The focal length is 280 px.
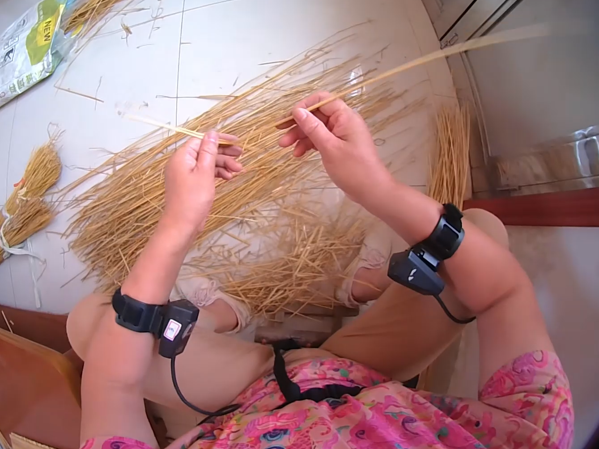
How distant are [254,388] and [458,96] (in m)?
0.962

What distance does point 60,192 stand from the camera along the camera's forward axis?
0.615 m

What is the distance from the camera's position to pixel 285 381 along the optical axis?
0.344 metres

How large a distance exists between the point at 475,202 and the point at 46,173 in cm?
136.3

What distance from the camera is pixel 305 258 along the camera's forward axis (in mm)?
663

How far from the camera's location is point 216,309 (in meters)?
0.609

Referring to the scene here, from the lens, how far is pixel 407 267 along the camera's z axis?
0.885 ft

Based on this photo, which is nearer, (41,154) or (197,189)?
(197,189)

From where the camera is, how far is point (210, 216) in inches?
26.27

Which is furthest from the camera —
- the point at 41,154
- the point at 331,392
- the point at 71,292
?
the point at 71,292

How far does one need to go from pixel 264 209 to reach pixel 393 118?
1.500 feet

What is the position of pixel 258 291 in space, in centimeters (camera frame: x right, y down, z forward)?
(-10.2, 17.3, 69.1)

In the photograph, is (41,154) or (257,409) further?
(41,154)

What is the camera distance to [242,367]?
1.380 feet

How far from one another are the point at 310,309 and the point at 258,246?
217 mm

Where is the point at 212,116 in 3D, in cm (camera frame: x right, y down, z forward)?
(-22.4, -28.8, 66.8)

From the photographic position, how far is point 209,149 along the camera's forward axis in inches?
11.27

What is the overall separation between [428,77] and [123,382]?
1.046 metres

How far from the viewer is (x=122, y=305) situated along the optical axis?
0.240m

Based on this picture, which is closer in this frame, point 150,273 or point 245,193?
point 150,273

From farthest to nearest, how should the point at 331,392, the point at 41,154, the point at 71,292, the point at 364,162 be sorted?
the point at 71,292 → the point at 41,154 → the point at 331,392 → the point at 364,162

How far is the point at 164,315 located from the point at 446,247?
12.11 inches

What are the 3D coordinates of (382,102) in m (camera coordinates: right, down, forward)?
(0.256, -0.342, 0.721)
